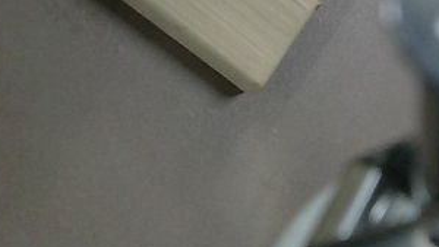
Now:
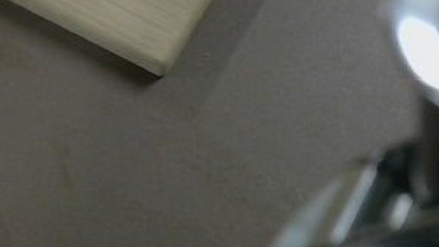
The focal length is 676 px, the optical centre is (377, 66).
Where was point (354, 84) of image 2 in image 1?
[398, 116]
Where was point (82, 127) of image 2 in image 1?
[170, 131]
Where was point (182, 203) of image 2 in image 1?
[249, 212]
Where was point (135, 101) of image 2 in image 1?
[218, 110]
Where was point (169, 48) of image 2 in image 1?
[266, 71]
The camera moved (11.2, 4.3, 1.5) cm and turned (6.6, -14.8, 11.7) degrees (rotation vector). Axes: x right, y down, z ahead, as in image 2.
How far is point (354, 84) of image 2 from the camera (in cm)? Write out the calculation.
Match in image 1: (398, 116)
Lens distortion: small
With the camera's turn undone = (398, 116) rotated by (-6.6, 14.8, -11.7) degrees = (598, 175)
Shift in x = 598 - 354 = 244 px
Pixels from centre = 598 - 377 = 221 px
Depth = (focal length × move right - pixels from centre × move ahead) / shift = (676 × 11.2 - 221 × 1.5) / 244 = (7571.2 - 331.5) / 244 = 7239.7 / 244 = 29.7 cm
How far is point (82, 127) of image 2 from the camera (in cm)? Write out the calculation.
Match in image 1: (170, 131)
Lens distortion: small
With the camera's turn undone = (170, 131) rotated by (-6.6, 14.8, -11.7) degrees = (372, 229)
Shift in x = 372 - 82 = 290 px
Pixels from centre = 372 - 377 = -5 px
Depth = (focal length × move right - pixels from centre × move ahead) / shift = (676 × 11.2 - (-5) × 1.5) / 290 = (7571.2 - (-7.5)) / 290 = 7578.7 / 290 = 26.1 cm
